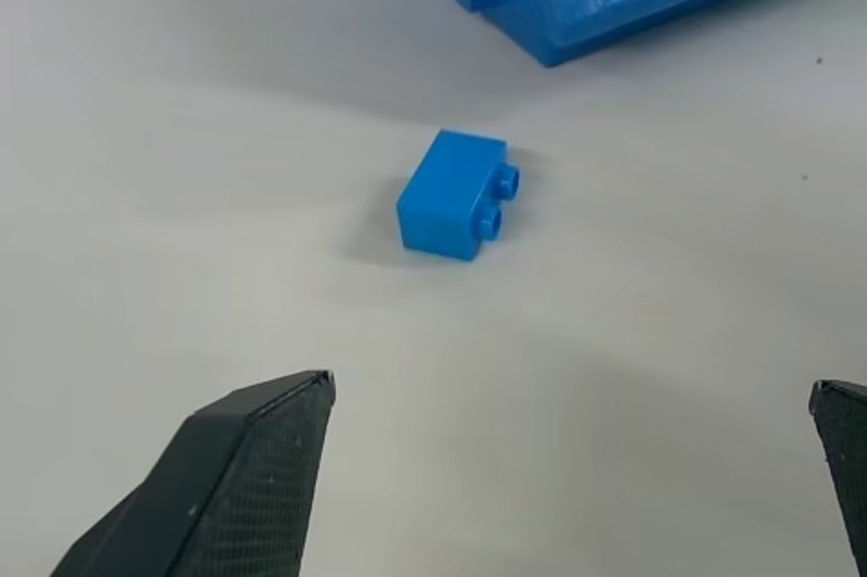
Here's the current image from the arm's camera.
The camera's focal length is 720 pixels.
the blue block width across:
26 millimeters
